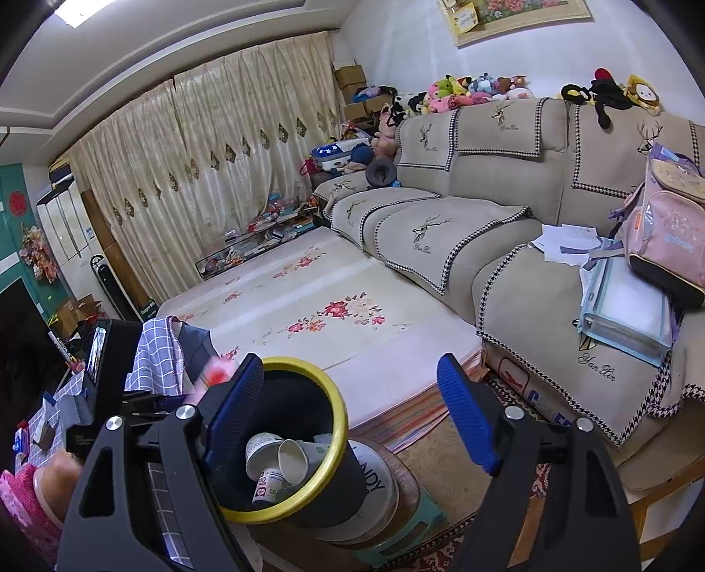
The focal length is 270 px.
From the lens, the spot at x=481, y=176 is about 119.8 centimetres away.
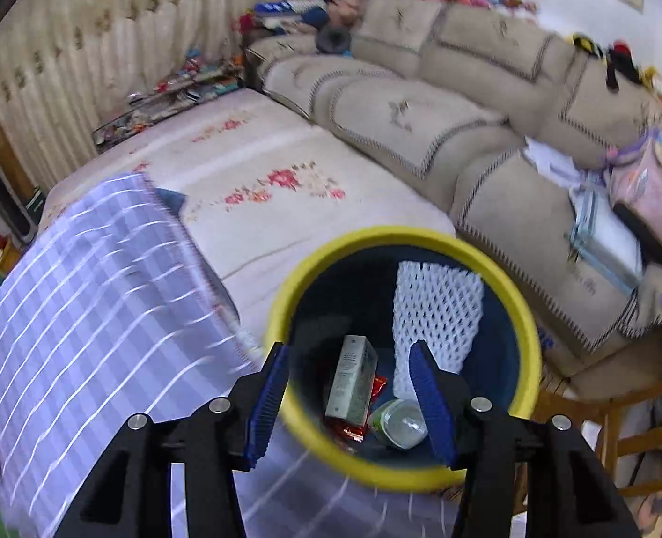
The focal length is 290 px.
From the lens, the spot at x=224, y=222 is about 95.9 centimetres away.
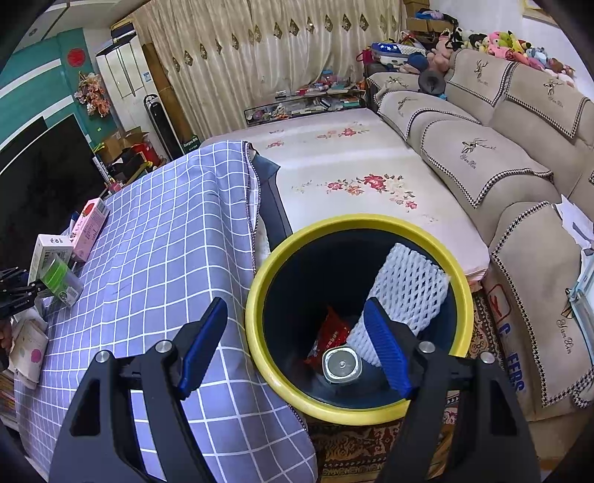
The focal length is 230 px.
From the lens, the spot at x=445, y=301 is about 20.3 centimetres away.
